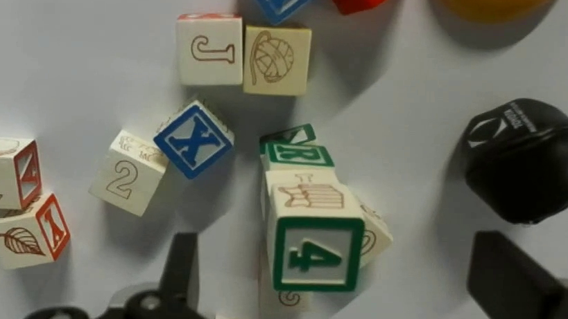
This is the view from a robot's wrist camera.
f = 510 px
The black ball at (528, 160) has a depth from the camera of 24.9 cm.
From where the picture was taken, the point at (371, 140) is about 28.8 cm away.
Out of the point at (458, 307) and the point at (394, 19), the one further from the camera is the point at (458, 307).
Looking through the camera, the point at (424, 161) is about 29.5 cm away.
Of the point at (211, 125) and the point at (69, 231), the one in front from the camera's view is the point at (211, 125).
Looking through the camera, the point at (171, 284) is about 12.3 cm away.
